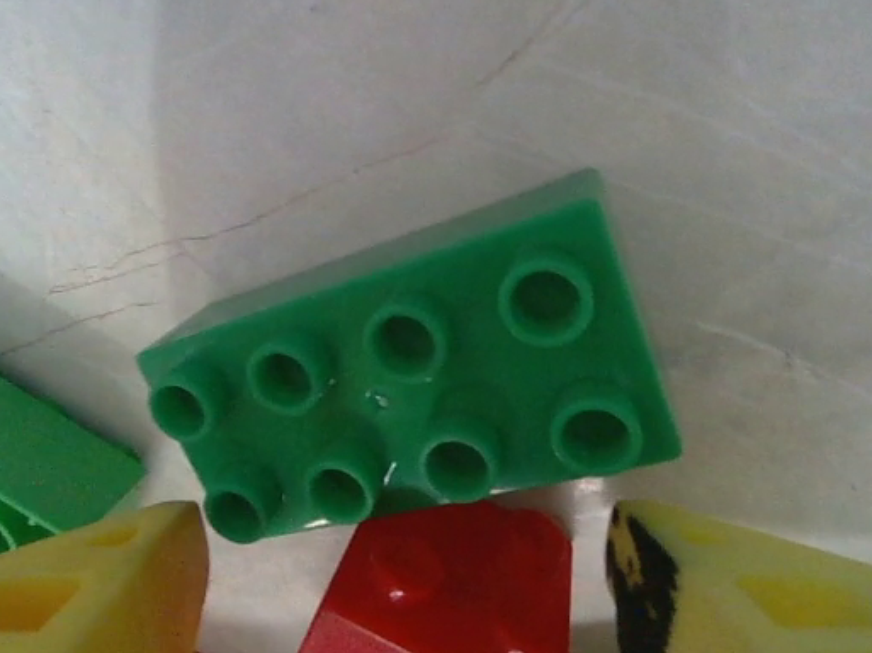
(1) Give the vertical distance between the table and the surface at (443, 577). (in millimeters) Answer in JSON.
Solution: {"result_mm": 22}
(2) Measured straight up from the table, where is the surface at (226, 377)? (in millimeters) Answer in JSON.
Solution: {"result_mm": 18}
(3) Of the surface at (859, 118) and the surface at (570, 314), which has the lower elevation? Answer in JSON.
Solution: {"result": "surface at (859, 118)"}
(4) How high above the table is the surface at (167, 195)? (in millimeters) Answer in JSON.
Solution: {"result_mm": 0}
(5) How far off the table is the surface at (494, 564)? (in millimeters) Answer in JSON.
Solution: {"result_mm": 15}
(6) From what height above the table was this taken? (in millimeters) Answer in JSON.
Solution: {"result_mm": 88}
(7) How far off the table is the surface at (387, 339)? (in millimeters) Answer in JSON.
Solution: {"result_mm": 19}
